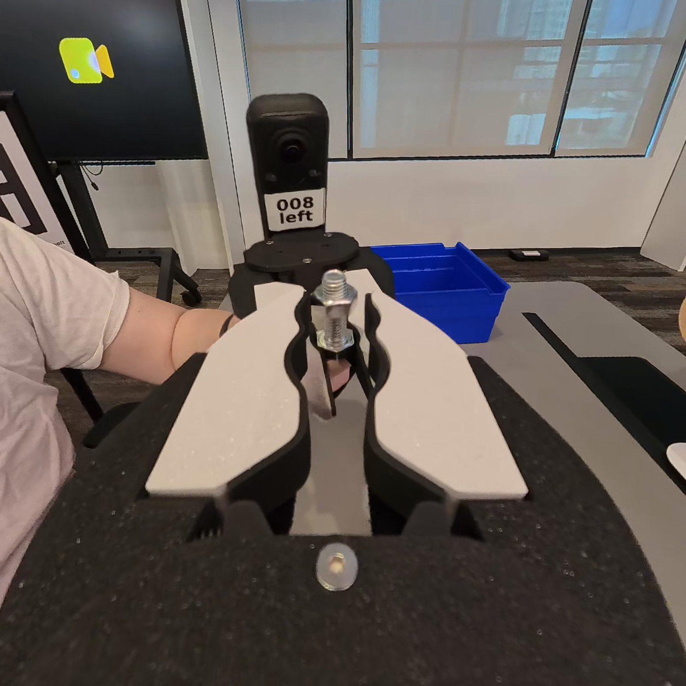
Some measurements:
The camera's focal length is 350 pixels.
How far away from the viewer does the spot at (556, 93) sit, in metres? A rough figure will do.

The distance between the lens and the spot at (556, 93) is 2.42 metres.

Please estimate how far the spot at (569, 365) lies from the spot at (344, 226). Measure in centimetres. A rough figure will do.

A string stretched from the spot at (569, 365) to the spot at (344, 226) would measure 254 centimetres.

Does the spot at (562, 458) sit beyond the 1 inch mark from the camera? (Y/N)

Y

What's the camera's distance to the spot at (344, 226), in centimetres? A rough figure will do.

From where the picture was taken, the spot at (344, 226) is about 283 centimetres away.

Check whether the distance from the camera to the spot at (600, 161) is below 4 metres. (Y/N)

Y

